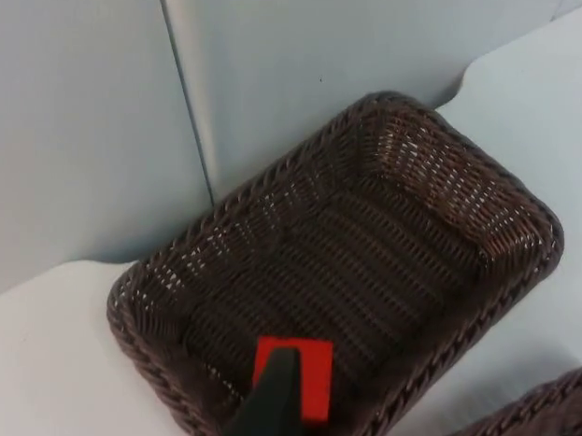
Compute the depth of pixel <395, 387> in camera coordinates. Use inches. 14.2 in.
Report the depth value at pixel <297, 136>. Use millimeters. 503 mm.
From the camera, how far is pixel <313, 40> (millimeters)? 415 mm.
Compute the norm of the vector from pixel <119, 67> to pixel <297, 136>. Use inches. 7.7 in.
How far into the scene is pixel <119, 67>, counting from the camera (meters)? 0.338 m.
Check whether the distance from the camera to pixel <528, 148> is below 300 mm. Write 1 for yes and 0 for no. 0
